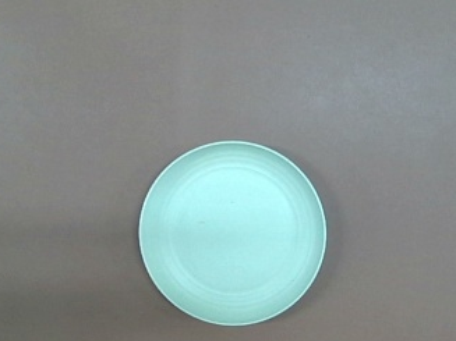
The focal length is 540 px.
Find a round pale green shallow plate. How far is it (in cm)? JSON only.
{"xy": [232, 227], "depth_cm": 66.2}
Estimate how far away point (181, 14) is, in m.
0.63
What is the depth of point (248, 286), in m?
0.67
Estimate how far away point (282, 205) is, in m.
0.65
